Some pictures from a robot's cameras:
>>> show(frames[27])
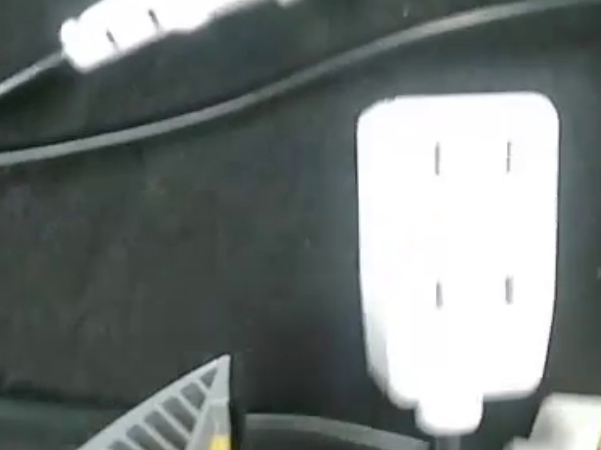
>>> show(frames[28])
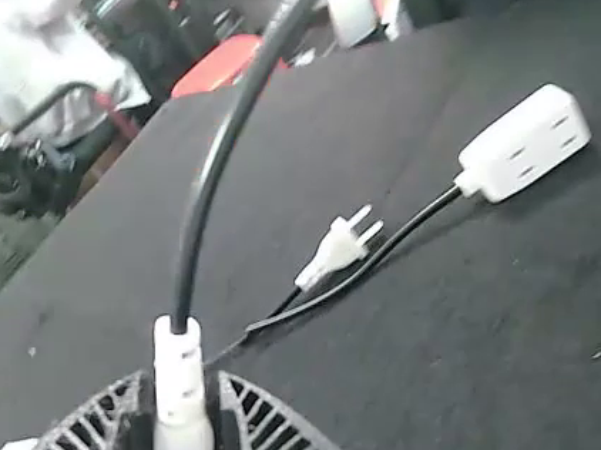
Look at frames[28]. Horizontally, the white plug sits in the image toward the right.
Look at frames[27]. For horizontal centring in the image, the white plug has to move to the left.
